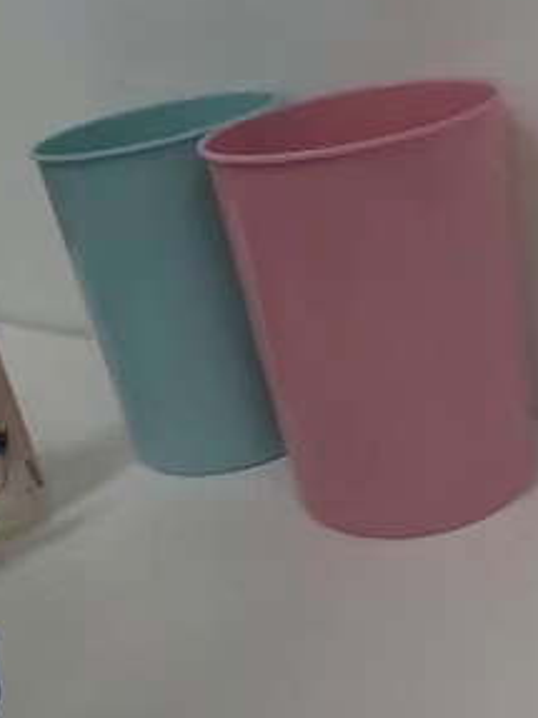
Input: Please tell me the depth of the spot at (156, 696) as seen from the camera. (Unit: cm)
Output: 47.0 cm
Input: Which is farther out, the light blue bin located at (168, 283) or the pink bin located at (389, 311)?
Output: the light blue bin
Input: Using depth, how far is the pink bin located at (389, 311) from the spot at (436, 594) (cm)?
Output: 14.5 cm
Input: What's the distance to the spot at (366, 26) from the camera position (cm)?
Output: 59.6 cm
